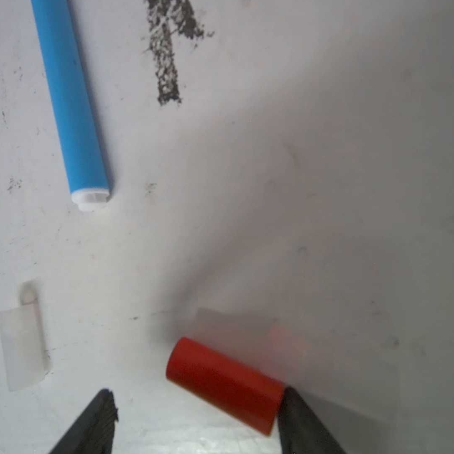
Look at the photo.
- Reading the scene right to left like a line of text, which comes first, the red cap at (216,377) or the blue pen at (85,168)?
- The red cap.
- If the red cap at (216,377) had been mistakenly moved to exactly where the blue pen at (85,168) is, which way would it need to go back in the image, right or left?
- Right.
